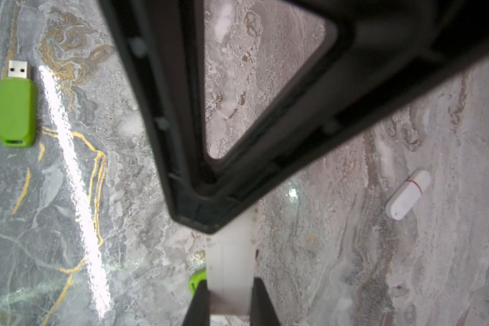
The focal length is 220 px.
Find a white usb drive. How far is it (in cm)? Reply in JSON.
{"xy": [405, 198], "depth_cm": 21.6}
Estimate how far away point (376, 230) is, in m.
0.218
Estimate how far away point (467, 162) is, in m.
0.243
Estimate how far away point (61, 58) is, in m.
0.167
